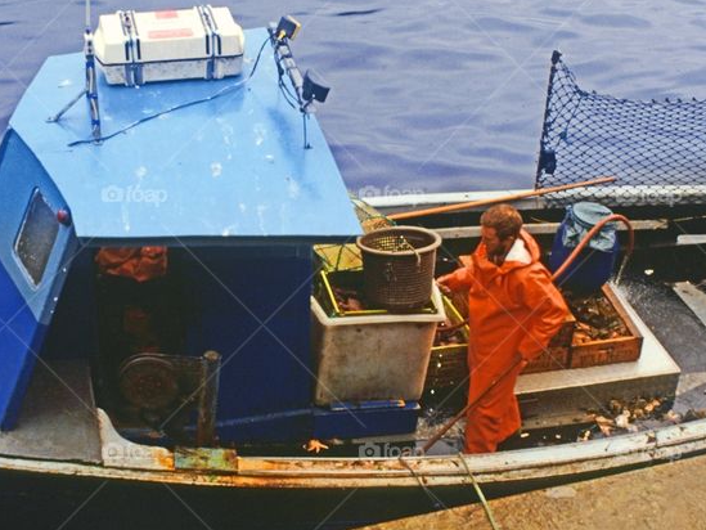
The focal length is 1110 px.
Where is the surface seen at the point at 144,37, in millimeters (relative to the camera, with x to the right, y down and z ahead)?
(-1104, -1203, 5864)

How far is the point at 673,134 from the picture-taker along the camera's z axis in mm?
15331

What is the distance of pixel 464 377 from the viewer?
6.82 meters

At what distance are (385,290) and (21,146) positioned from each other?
2.07 meters

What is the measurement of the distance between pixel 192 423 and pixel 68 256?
1.22 metres

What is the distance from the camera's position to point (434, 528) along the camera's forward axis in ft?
13.1

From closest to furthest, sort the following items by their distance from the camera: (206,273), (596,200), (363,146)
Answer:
(206,273), (596,200), (363,146)

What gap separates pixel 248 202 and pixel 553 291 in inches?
68.6

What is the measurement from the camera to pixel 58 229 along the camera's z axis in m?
5.42

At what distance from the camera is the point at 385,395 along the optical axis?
616 centimetres

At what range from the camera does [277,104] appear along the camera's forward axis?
6.04 metres

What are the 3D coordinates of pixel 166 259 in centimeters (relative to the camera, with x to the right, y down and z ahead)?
(-90, -3, 538)

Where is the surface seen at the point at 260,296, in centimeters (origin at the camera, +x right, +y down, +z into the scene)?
(-46, 16, 554)

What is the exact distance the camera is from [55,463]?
214 inches

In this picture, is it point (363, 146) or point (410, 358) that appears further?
point (363, 146)

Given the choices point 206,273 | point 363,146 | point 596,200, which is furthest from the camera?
point 363,146

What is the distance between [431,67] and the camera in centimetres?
1726

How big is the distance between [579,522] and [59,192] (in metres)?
2.84

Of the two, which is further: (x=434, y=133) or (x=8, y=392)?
(x=434, y=133)

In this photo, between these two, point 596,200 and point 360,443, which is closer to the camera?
point 360,443

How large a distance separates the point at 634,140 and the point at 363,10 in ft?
20.1

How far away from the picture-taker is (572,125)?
15.8m

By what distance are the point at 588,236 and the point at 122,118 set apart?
9.29ft
